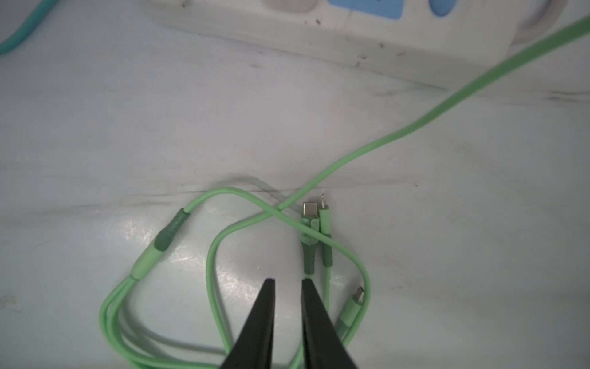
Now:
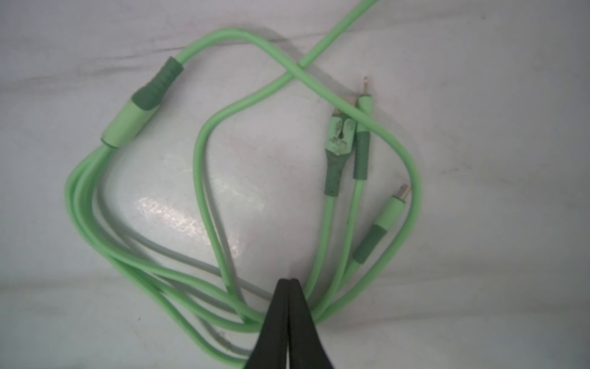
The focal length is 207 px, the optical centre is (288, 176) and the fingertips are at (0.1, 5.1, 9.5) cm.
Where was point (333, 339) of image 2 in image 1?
out of view
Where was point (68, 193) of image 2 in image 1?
[103, 319]
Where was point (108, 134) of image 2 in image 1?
[134, 271]
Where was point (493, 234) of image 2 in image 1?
[428, 333]
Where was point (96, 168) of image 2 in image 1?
[124, 296]
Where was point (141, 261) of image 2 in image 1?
[162, 360]
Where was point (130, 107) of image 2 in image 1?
[151, 250]
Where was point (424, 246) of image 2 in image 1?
[378, 344]
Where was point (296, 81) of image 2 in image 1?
[275, 218]
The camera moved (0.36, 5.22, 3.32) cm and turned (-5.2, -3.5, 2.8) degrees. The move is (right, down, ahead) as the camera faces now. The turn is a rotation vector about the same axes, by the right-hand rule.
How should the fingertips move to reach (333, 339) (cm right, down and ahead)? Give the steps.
Same point in image 1: out of view, so can't triangulate
Depth ≈ 10.5 cm
Right of the camera ≈ 2.3 cm
Down from the camera ≈ 7.7 cm
From the fingertips = (right, down, depth) - fingertips = (2.3, 7.7, 10.5) - (0.1, 5.1, 9.5) = (2.2, 2.6, 1.0) cm
Would closing now pinch that exact spot? no
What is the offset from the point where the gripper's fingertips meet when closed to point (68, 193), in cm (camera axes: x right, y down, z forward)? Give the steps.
Same point in image 1: (103, 319)
Lens distortion: small, but non-square pixels can throw off triangulation
Depth ≈ 8.9 cm
Right of the camera = (x - centre x) · depth / focal length = (68 - 288) · 8.9 / 207 = -9.5 cm
Down from the camera = (y - centre y) · depth / focal length = (193 - 176) · 8.9 / 207 = 0.7 cm
From the fingertips = (right, down, depth) - fingertips = (-9.5, 0.7, 8.9) - (0.1, 5.1, 9.5) = (-9.6, -4.4, -0.6) cm
Would closing now pinch that exact spot? no
